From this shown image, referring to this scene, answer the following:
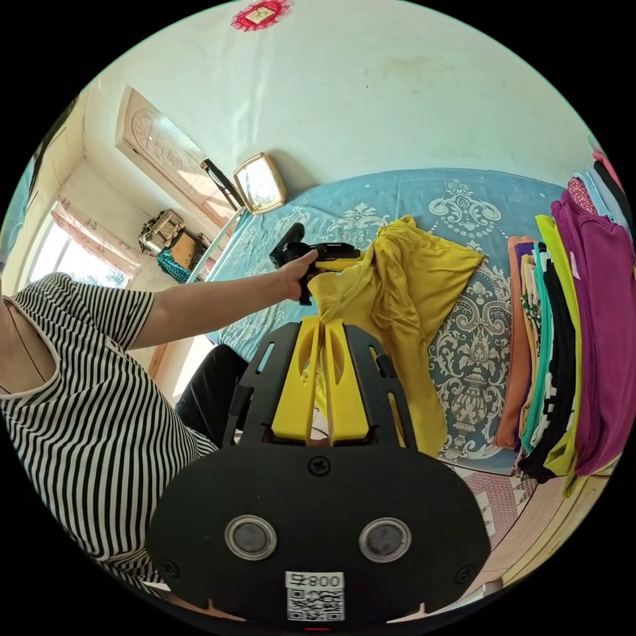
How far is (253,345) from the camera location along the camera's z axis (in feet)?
2.206

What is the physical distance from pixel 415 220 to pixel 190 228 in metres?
3.174

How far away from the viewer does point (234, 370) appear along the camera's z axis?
27.82 inches

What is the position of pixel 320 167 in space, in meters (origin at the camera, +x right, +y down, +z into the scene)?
(-0.004, -1.000, 0.954)

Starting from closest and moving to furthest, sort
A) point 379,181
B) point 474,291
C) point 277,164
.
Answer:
point 474,291
point 379,181
point 277,164

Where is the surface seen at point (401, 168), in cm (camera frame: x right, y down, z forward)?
(44.3, -85.1, 75.5)

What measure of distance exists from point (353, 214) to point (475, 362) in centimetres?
75.0

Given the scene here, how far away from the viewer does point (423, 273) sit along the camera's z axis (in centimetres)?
46.1

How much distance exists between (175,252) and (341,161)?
108.74 inches

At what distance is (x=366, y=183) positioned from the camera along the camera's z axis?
0.817 m

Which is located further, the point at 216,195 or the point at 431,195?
the point at 216,195

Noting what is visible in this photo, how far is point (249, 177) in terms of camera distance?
109.3 cm

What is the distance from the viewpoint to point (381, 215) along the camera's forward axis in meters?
0.669

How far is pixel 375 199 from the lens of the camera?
28.60 inches

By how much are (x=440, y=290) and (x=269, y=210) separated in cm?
133.9

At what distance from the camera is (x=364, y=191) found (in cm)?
79.2

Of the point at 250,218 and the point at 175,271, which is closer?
the point at 250,218

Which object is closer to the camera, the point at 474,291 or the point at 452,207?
the point at 474,291

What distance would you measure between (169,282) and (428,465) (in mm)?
4189

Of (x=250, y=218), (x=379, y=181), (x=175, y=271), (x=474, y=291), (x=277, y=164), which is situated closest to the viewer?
(x=474, y=291)

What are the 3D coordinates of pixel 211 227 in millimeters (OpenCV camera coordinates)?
(-1624, -1417, 2268)

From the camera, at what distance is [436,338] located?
396 mm

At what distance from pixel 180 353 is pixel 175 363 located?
20.9 centimetres
